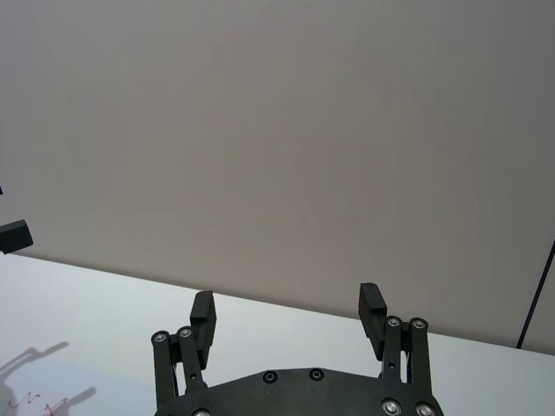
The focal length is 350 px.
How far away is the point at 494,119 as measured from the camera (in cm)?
30.9

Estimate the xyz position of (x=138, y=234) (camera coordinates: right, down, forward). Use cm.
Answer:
(-19.3, 3.7, 48.0)

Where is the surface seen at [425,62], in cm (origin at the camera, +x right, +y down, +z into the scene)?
(13.1, -12.8, 30.5)

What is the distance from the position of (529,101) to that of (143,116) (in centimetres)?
38.6

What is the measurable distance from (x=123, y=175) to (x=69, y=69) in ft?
0.441

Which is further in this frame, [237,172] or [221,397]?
[237,172]

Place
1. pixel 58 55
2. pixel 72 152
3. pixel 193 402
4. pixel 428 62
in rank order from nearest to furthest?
pixel 193 402
pixel 428 62
pixel 58 55
pixel 72 152

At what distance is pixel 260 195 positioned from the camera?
40.5 cm

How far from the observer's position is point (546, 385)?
35.4 cm

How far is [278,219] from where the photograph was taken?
413 mm

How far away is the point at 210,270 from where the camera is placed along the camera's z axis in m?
0.474

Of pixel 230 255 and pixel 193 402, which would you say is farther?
pixel 230 255

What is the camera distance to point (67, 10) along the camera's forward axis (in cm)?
36.9

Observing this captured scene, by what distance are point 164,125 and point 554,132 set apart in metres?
0.386

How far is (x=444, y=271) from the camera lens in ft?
1.263

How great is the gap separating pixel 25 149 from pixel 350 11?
0.449 meters

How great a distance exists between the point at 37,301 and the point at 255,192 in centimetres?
32.3

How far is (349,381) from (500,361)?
14.96 inches

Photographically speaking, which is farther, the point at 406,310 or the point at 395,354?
the point at 406,310

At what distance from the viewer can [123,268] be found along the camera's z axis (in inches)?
20.27

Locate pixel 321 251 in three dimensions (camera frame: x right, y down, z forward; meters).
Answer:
(0.053, 0.052, 0.416)

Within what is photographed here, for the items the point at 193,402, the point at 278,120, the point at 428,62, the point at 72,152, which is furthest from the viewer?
the point at 72,152

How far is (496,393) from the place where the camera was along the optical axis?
0.344 meters
